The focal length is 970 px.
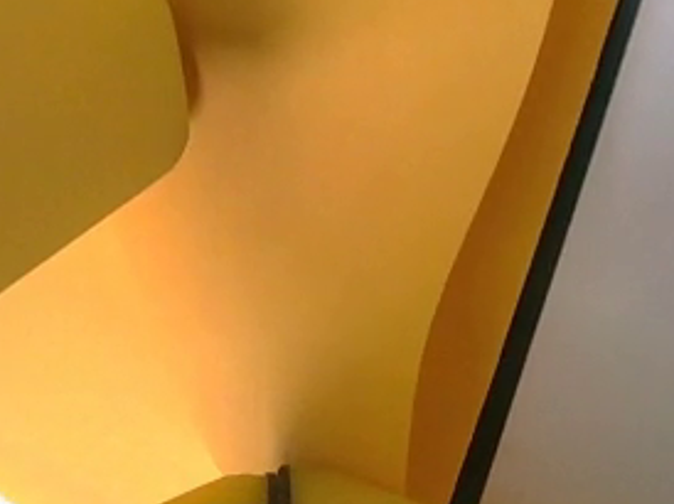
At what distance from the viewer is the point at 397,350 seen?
0.297ft

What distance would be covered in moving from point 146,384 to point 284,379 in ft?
0.063

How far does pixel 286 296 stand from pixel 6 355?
4.5 cm

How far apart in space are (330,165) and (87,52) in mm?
27

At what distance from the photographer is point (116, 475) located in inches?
4.51

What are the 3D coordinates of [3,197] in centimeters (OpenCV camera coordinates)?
(-2.1, -0.3, 6.1)

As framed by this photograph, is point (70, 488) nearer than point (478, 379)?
No

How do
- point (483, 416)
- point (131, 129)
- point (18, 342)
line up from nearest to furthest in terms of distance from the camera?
1. point (131, 129)
2. point (483, 416)
3. point (18, 342)

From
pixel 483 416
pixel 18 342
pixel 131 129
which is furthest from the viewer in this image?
pixel 18 342

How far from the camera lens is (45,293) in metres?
0.111

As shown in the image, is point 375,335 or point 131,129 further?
point 375,335

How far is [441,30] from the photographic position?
7.8 centimetres

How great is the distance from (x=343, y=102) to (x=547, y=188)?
19mm

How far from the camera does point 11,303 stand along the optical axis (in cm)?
11.4

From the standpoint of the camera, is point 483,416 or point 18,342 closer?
point 483,416

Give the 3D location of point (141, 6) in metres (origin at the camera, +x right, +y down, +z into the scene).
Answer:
(-0.015, -0.018, 0.070)

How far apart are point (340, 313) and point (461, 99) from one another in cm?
2.3

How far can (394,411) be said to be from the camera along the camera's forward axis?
0.303 ft

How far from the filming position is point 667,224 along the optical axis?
0.078 m

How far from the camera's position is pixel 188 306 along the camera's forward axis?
3.90 inches

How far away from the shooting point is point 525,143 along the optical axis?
3.18 inches

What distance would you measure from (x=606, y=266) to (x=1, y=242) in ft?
0.156

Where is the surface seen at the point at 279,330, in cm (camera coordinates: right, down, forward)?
(-0.6, 0.7, 9.4)
